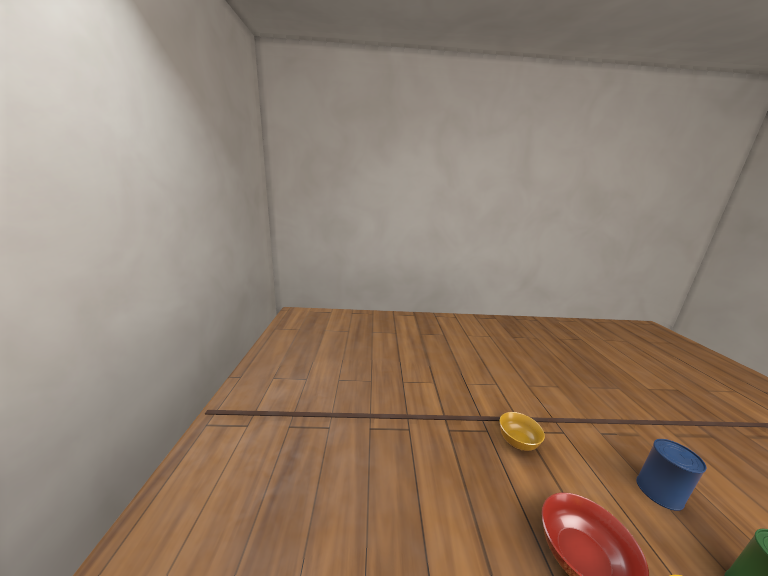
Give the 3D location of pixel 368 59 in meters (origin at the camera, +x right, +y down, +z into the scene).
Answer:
(-0.111, -1.637, 2.032)

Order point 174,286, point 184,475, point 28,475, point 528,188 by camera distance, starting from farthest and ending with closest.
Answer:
point 528,188 > point 174,286 > point 28,475 > point 184,475

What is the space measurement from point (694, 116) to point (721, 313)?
1645mm

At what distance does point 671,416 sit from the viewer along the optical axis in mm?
728

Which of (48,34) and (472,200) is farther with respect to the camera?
(472,200)

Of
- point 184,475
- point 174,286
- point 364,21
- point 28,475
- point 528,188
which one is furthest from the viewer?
point 528,188

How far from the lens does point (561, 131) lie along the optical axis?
221.7 cm

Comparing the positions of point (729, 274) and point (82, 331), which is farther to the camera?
point (729, 274)

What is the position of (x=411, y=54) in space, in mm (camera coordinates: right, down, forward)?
(197, -1670, 2029)

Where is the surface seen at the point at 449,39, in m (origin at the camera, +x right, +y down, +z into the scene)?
(0.433, -1.642, 1.875)

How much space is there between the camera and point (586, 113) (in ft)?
7.153

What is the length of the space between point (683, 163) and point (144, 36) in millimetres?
3573

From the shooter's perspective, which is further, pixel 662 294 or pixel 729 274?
pixel 662 294

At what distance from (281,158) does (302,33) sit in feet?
2.644

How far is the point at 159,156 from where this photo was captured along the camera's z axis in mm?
1162

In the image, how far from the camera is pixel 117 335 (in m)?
1.003

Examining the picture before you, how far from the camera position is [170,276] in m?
1.254

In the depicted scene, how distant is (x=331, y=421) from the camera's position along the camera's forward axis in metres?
0.654

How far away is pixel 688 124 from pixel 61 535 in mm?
4142

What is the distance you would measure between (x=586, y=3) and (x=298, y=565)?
2.430 metres

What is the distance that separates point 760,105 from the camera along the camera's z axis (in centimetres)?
219.1

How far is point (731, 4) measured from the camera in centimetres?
140.6

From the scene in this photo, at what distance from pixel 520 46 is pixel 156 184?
233.2 cm
